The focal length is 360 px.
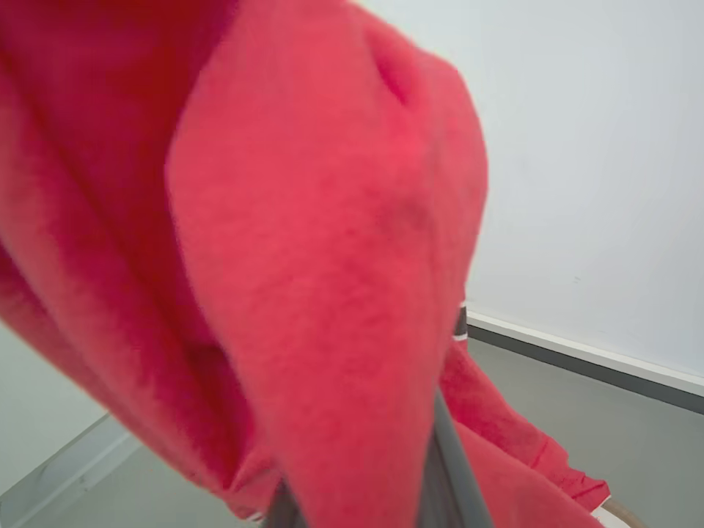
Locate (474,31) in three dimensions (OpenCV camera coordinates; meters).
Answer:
(0.153, -0.293, 0.450)

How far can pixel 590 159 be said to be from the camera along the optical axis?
430 millimetres

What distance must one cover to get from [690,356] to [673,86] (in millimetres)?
382

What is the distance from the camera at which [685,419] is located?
455 mm

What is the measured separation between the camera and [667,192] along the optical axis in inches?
15.24

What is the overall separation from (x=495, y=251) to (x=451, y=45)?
32.1 centimetres

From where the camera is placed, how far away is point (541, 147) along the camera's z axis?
0.47 m

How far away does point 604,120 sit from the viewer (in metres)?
0.40

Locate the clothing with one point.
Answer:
[299, 257]

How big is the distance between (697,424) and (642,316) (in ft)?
0.59

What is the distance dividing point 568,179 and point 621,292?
0.633ft

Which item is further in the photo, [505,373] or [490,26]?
[505,373]

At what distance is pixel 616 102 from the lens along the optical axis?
1.250 feet

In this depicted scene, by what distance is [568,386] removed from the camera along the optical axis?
1.870 feet

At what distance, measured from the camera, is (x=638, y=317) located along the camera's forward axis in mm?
488

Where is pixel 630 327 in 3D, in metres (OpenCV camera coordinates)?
(0.436, 0.098, 0.505)

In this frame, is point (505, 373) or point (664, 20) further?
point (505, 373)

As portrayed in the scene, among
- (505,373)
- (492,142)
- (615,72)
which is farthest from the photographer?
(505,373)
